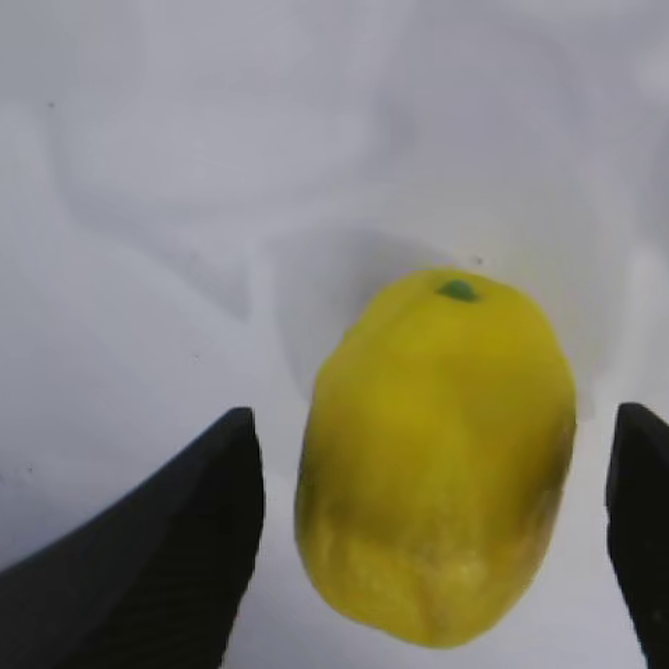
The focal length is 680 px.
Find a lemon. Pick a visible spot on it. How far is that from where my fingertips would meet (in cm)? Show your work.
Where the fingertips would meet: pixel (429, 452), depth ≈ 12.1 cm
Lemon: pixel (434, 475), depth ≈ 10.4 cm
Ahead = object depth − fingertip depth = 10.4 − 12.1 = -1.7 cm
Right of the fingertips ≈ 0.1 cm
Down from the fingertips ≈ 0.0 cm
Straight-line distance = √(ahead² + right² + down²) = √((-1.7)² + 0.1² + 0.0²) = 1.7 cm
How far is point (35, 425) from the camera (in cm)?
19.8
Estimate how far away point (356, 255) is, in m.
0.15
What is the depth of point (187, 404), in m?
0.18
